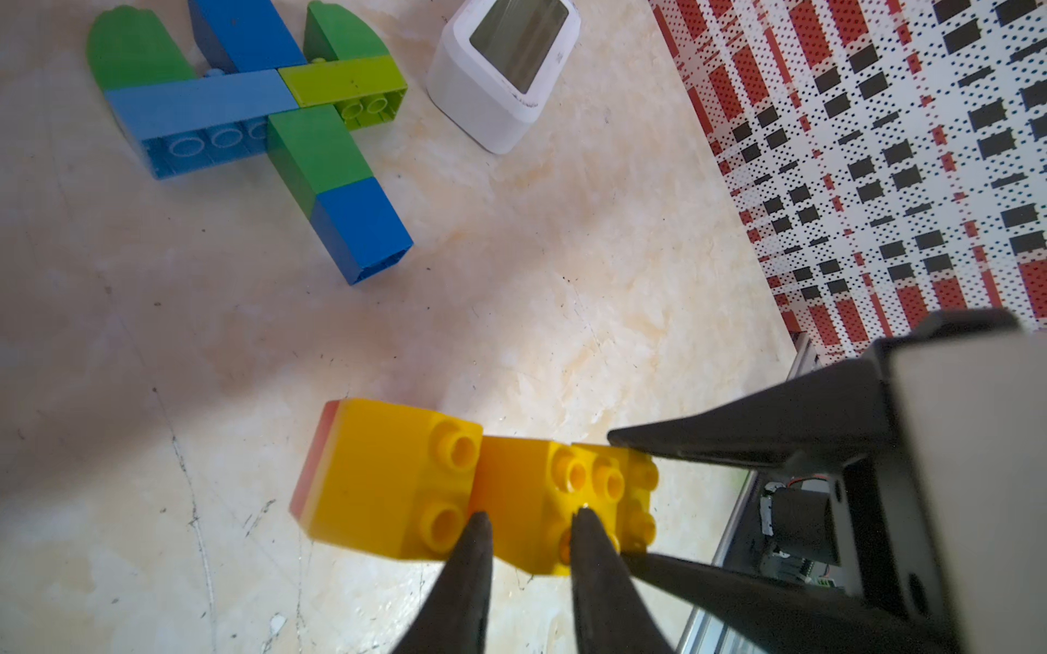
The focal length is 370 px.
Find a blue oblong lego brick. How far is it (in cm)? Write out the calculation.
Pixel: (354, 219)
Edge pixels: (325, 247), (392, 208)
Span in the image = sqrt((392 - 325)^2 + (247 - 208)^2) = 78 px
True span ≈ 4.1 cm
Depth = focal length * true span / span in the image = 370 * 4.1 / 78 = 19.4 cm
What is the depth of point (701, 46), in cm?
50.4
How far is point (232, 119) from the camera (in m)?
0.16
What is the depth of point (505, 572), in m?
0.23
